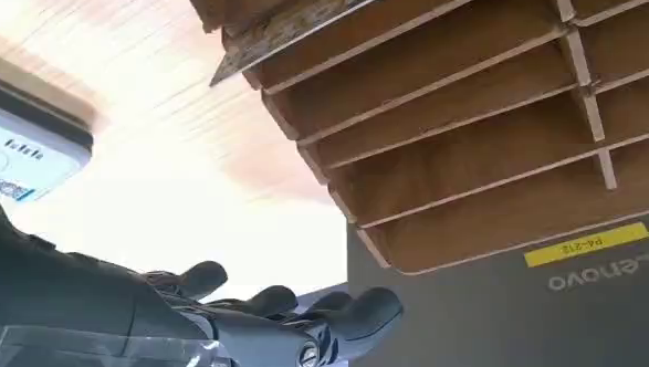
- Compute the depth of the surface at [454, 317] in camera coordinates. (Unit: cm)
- ~34.7 centimeters
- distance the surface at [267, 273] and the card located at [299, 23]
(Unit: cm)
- ~51.2 centimeters
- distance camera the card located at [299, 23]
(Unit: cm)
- ~13.3 centimeters
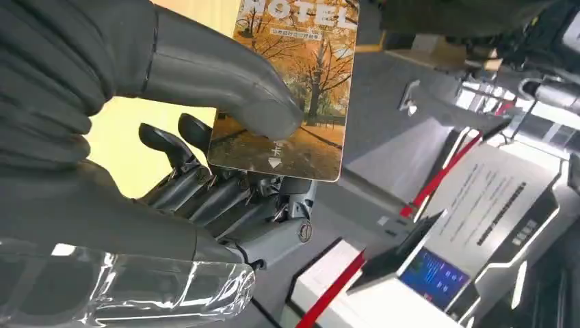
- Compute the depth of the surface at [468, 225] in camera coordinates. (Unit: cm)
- ~654.3 centimeters
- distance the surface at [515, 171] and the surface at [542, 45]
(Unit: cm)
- ~547.2 centimeters
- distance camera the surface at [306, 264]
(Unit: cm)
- ~329.5 centimeters
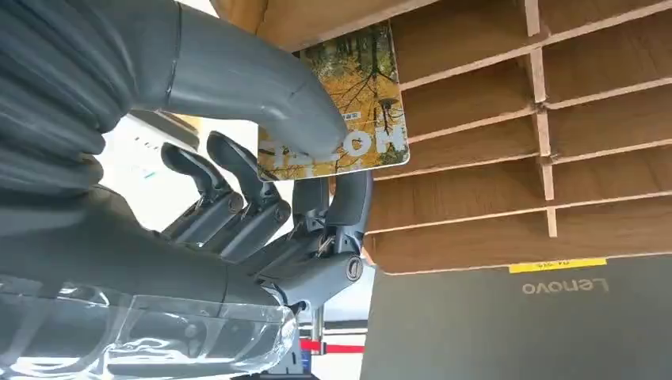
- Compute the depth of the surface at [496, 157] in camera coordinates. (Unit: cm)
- ~16.1 centimeters
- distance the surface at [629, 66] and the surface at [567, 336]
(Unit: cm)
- ~23.1 centimeters
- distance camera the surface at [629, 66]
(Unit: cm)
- ~12.7 centimeters
